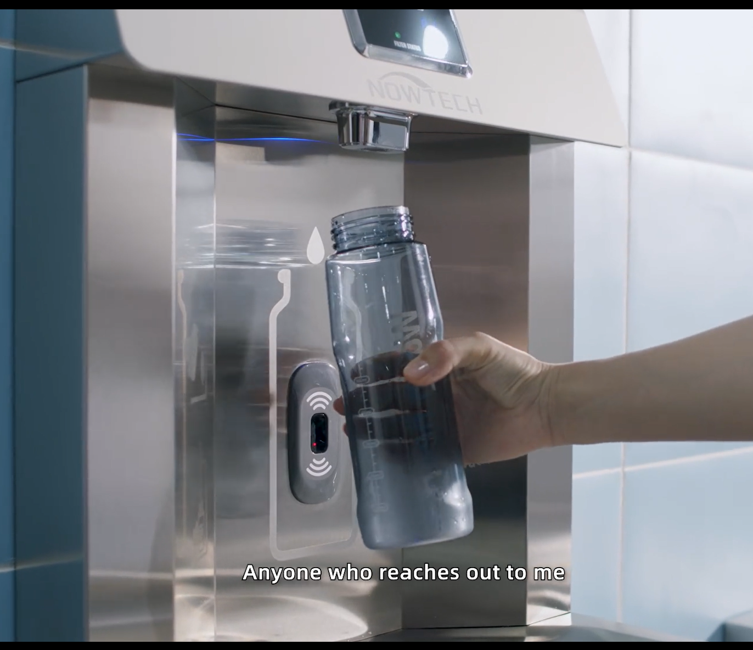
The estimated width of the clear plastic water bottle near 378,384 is 7 centimetres.
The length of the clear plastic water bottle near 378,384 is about 22 centimetres.
